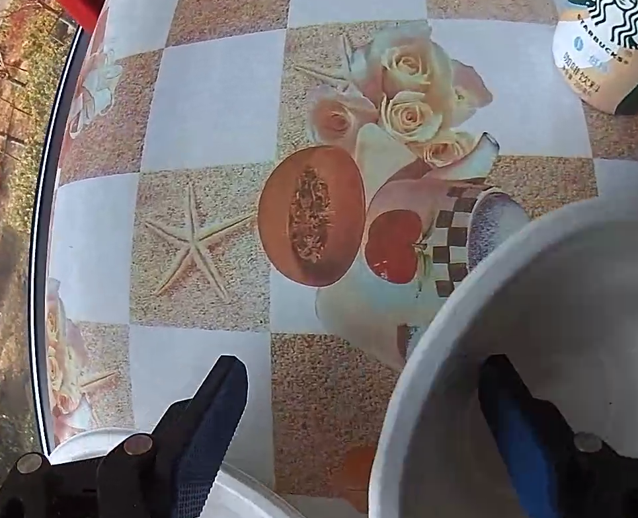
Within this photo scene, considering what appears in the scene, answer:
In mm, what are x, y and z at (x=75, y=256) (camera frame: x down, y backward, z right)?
(-1, -168, -115)

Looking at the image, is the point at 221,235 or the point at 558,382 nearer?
the point at 558,382

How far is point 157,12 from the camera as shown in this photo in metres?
0.178

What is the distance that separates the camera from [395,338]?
13.9 cm

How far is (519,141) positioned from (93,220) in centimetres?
18.3

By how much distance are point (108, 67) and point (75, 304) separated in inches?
4.78

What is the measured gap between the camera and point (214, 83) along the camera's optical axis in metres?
0.165

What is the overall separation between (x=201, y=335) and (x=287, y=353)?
35 mm

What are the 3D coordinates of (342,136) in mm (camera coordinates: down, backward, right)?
(-46, -151, 8)

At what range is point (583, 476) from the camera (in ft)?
0.194

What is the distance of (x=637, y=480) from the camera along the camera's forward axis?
56 millimetres

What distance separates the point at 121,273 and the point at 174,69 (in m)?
0.096

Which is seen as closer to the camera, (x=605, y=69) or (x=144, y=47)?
(x=605, y=69)

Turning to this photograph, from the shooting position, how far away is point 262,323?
0.149 m

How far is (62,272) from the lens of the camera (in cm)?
16.9

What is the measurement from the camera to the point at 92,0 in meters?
0.438
